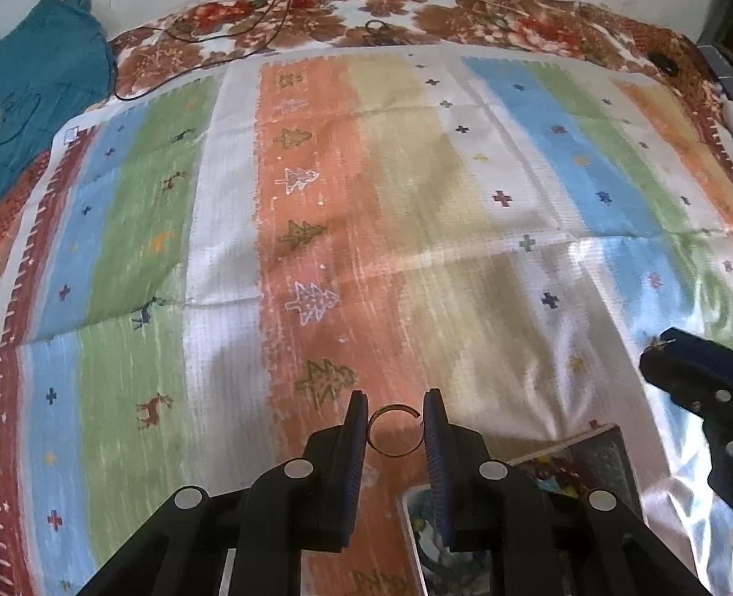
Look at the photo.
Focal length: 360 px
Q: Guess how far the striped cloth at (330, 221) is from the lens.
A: 12.6 in.
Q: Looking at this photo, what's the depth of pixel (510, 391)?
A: 9.7 in.
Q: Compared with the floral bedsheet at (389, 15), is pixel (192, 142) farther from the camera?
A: Nope.
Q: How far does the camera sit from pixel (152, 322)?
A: 10.5 in.
